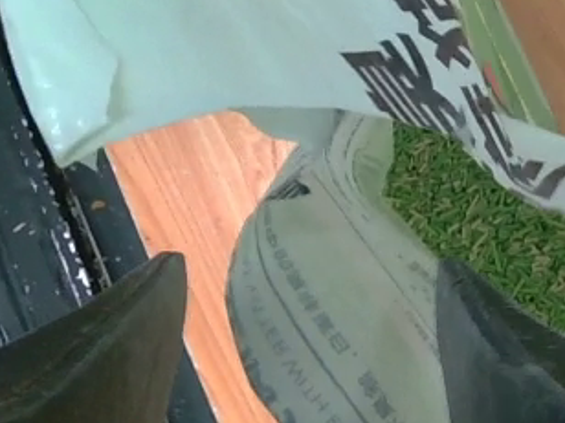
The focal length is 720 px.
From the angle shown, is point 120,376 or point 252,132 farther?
point 252,132

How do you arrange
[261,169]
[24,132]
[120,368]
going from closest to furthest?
[120,368]
[261,169]
[24,132]

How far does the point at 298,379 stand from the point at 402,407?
22 mm

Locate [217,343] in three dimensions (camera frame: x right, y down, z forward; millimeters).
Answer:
(-32, 67, 370)

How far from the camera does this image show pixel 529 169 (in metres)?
0.129

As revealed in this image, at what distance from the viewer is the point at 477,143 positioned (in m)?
0.122

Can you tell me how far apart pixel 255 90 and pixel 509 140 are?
0.061 meters

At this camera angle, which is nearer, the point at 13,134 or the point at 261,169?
the point at 261,169

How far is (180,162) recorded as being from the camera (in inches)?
15.02

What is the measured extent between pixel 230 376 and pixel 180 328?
224 mm

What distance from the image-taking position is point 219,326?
1.215 ft

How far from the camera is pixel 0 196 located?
419mm

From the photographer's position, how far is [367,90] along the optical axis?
0.105m

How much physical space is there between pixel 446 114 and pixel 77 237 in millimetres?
325

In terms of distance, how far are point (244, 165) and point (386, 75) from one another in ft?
0.860

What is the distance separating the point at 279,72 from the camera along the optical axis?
9.5cm

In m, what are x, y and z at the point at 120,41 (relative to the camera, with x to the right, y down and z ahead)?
(-0.018, -0.019, 0.079)

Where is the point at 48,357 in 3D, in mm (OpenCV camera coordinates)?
(-29, 18, 93)

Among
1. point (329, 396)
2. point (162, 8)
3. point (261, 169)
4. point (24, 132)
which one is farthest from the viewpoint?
point (24, 132)

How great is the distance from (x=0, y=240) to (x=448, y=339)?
1.113 feet

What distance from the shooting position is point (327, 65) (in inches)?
4.01

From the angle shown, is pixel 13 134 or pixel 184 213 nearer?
pixel 184 213

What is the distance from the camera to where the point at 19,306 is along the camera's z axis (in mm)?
412
